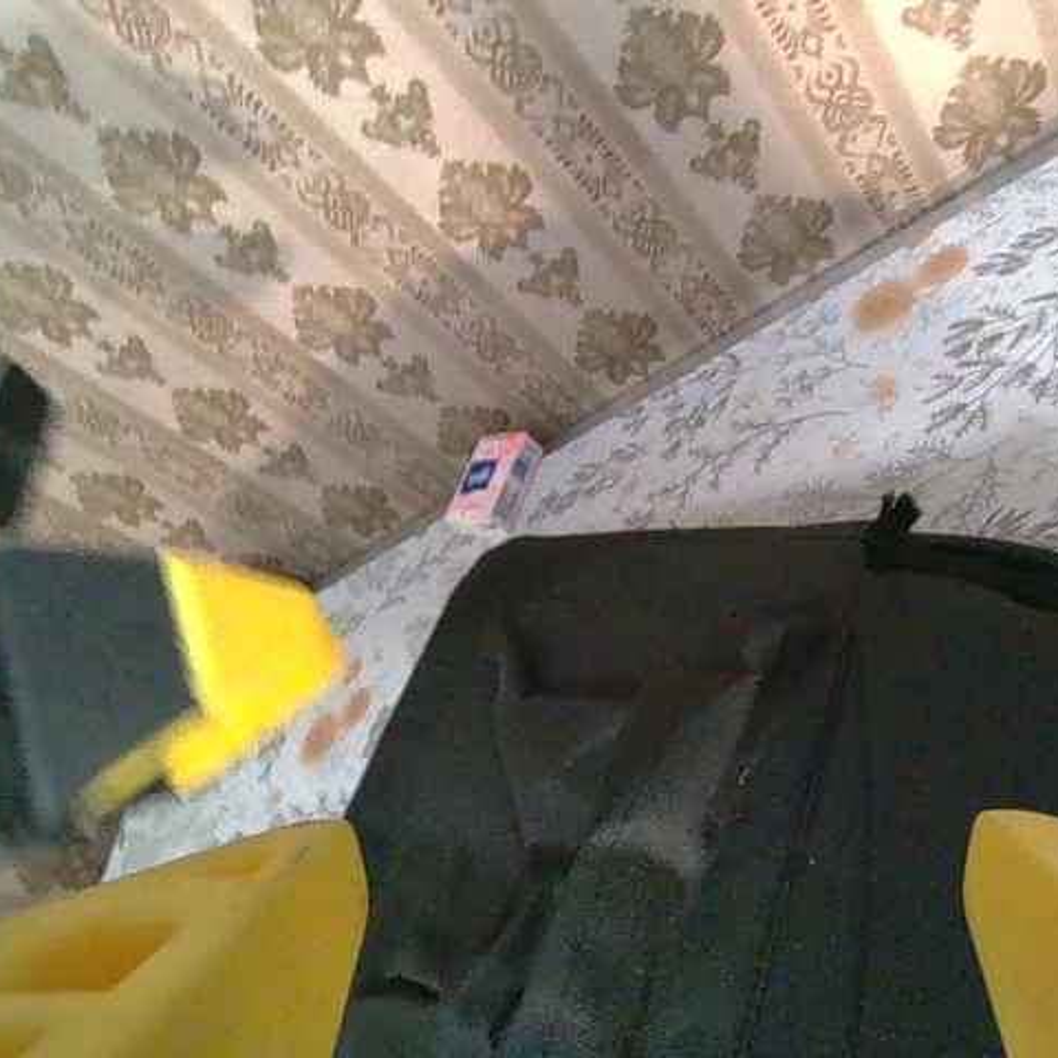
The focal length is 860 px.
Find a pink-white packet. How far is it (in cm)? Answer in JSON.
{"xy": [497, 472], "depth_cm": 63.0}
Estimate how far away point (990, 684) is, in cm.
26.5
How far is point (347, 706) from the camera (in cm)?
63.9
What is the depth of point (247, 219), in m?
0.54
